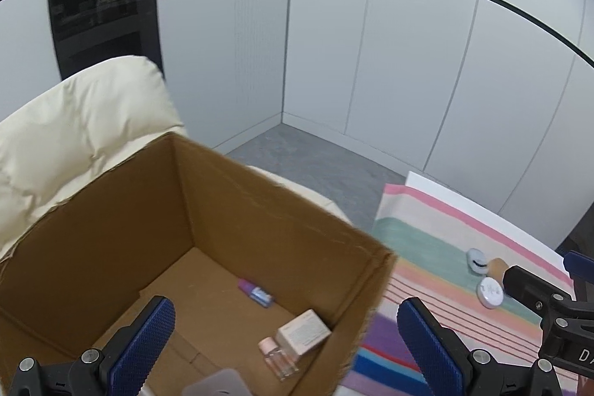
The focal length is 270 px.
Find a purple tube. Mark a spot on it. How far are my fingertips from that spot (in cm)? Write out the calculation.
Where the fingertips would meet: pixel (284, 292), depth ≈ 13.1 cm
Purple tube: pixel (256, 292), depth ≈ 37.7 cm
Forward = object depth − fingertip depth = 37.7 − 13.1 = 24.6 cm
Right of the fingertips ≈ -4.1 cm
Down from the fingertips ≈ 6.7 cm
Distance = √(forward² + right² + down²) = √(24.6² + (-4.1)² + 6.7²) = 25.8 cm
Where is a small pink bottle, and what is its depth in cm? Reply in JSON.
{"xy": [276, 357], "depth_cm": 31.3}
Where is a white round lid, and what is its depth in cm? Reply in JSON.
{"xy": [490, 293], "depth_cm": 33.6}
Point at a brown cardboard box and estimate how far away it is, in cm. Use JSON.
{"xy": [287, 234], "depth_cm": 26.8}
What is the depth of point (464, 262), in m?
0.397
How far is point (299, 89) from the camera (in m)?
1.379
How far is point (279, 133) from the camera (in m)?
1.514
